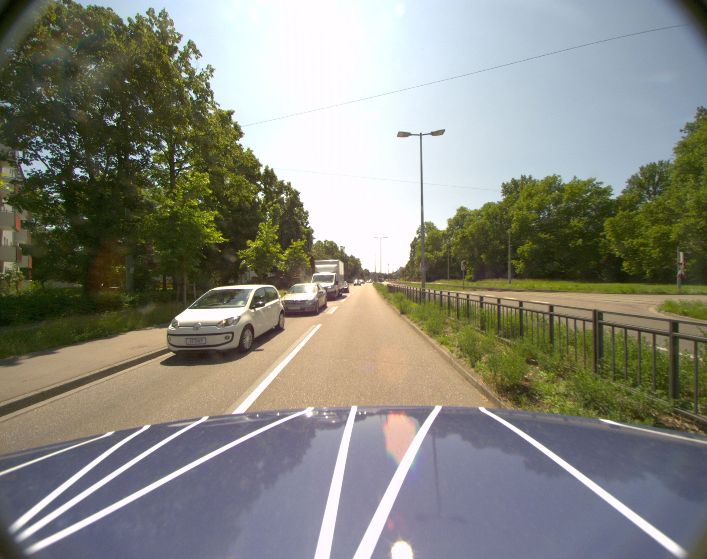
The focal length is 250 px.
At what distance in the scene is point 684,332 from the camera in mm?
7604

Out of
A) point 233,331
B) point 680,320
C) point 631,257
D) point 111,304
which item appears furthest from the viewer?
point 631,257

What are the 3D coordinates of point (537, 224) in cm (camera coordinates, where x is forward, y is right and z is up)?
(5887, 4338, 1368)

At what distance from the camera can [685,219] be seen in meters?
28.8

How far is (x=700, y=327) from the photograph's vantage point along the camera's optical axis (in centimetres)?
824

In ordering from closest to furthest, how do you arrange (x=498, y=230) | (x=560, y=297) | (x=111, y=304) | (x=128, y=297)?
(x=111, y=304) → (x=128, y=297) → (x=560, y=297) → (x=498, y=230)

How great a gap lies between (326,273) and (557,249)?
58.7 m

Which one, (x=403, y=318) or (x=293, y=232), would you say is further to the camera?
(x=293, y=232)

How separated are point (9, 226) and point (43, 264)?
40.3 metres

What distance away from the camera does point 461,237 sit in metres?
65.9

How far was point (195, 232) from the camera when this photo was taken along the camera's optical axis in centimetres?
1026

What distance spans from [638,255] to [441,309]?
145 ft

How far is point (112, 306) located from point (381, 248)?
35792 millimetres

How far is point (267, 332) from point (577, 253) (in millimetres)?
61245

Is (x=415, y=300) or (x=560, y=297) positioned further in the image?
(x=560, y=297)

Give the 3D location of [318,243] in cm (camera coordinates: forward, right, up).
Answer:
(6492, -936, 1006)

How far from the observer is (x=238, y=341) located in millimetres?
5129

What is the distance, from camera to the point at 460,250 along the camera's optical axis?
2614 inches

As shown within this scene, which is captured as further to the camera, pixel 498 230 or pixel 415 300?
pixel 498 230

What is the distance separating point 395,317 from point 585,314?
8.65m

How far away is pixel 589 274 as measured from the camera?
46.5 metres

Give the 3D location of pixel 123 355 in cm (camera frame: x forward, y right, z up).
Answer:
(551, -514, -161)

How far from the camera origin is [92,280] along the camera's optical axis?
1103 cm
